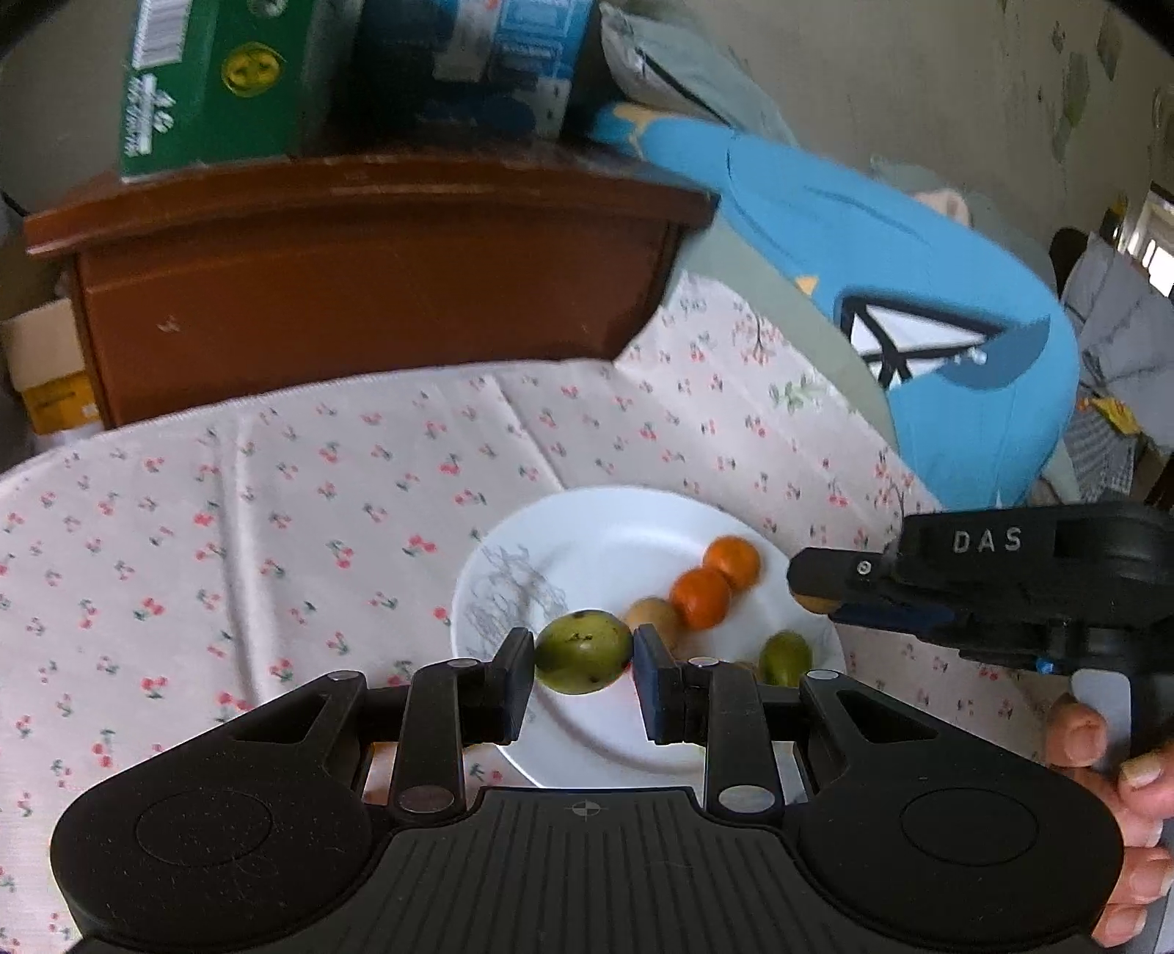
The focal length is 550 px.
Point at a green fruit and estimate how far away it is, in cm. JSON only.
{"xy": [585, 650], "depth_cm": 14.2}
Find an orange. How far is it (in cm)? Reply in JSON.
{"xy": [698, 594], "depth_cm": 26.8}
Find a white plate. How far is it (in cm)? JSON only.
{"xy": [596, 548], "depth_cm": 30.7}
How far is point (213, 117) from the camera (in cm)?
18.7
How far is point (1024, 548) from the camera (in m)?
0.103
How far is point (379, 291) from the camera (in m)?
0.330
